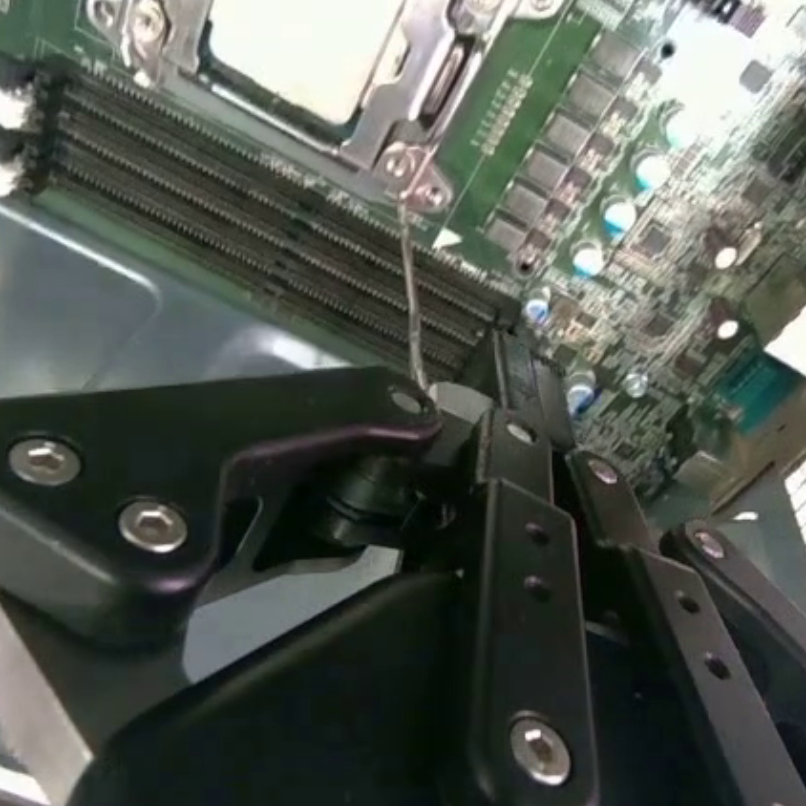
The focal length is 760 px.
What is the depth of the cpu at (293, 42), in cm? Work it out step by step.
True span ≈ 4.3 cm
Edge pixels: (211, 42), (382, 42)
Span in pixels = 382 - 211 = 171 px
Distance from the camera = focal length · true span / span in pixels = 760 · 4.3 / 171 = 19.1 cm
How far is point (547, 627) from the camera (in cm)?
7.9
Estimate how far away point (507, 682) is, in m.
0.07
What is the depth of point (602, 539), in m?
0.11
